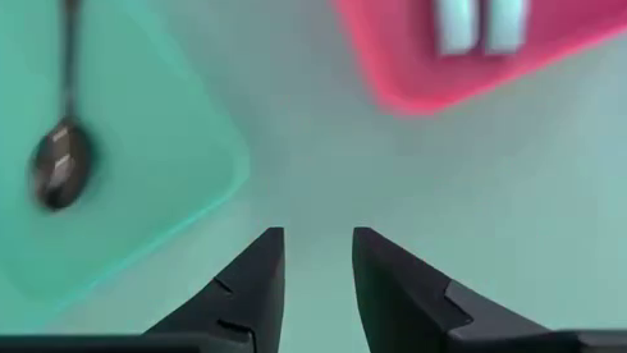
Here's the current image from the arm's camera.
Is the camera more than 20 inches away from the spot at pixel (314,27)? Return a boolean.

false

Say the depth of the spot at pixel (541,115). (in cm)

26.0 centimetres

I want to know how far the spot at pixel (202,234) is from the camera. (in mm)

255 millimetres

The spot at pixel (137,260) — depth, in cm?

25.4 centimetres

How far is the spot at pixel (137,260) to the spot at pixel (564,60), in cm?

28.9 centimetres

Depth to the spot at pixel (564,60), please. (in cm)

26.0 centimetres

